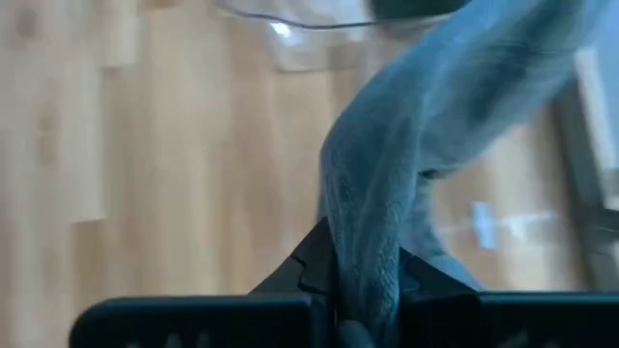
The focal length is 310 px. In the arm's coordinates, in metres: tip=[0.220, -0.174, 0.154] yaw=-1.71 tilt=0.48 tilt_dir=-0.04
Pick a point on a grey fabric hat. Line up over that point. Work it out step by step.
Grey fabric hat: pixel (387, 194)
Where the gripper would land: (335, 219)
Error right in the image: about 0.008 m
Error up in the image: about 0.009 m
Image right, in the arm's axes = (cos(yaw), sin(yaw)) = (cos(-1.71), sin(-1.71)) = (-0.139, -0.990)
Image up, in the arm's axes = (-sin(yaw), cos(yaw)) = (0.990, -0.139)
Move = error right * image right + error up * image up = 0.008 * (-0.139, -0.990) + 0.009 * (0.990, -0.139) = (0.008, -0.009) m
Goal = tip + move = (0.220, -0.174) + (0.008, -0.009) = (0.228, -0.183) m
Length of the move = sqrt(0.008^2 + (-0.009)^2) = 0.012 m
Lined up before moving (within 0.02 m)? 0.012 < 0.02, so yes
